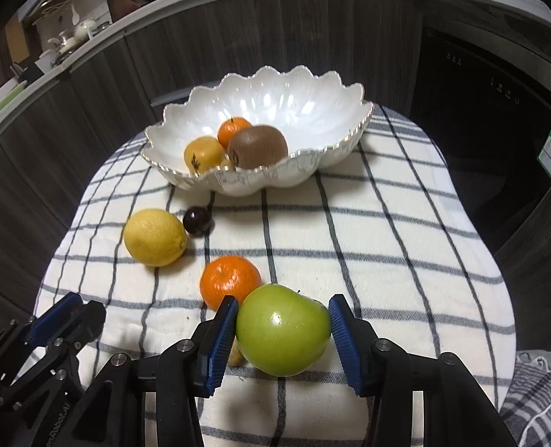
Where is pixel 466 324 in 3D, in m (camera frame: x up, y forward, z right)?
(-0.082, 0.133, 0.160)

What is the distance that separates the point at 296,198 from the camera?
0.799 feet

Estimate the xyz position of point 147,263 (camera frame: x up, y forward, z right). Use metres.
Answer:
(-0.034, 0.189, -0.116)

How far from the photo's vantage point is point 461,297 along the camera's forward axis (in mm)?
149

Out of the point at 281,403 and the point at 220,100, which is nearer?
the point at 281,403

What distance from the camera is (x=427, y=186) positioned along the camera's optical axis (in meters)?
0.23

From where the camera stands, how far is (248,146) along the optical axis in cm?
21.6

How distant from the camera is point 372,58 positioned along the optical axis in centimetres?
59.0

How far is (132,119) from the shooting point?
80.5 centimetres

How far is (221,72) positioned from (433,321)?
872 mm

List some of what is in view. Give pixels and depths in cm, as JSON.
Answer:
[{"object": "white bowl", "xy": [318, 155], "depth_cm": 18.6}, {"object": "green apple", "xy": [283, 330], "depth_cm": 9.1}]

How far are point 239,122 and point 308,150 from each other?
0.14 meters

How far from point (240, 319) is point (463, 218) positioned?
0.25 metres

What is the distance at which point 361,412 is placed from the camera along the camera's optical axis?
0.11m

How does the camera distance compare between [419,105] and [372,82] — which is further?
[372,82]

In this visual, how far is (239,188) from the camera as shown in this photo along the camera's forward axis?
0.666 feet

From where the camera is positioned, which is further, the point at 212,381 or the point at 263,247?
the point at 263,247

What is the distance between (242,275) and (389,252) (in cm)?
12.7
